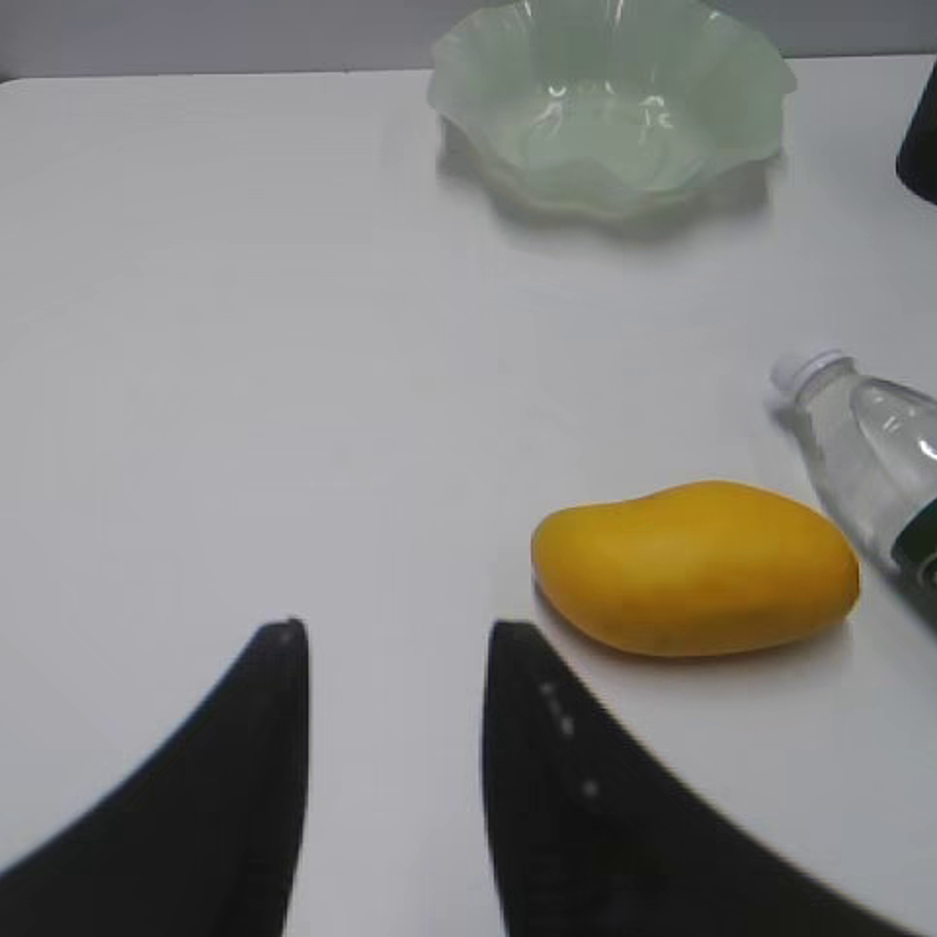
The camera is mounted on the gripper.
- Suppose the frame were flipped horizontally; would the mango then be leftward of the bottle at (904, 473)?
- no
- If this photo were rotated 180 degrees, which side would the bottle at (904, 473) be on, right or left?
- left
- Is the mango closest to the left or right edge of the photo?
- right
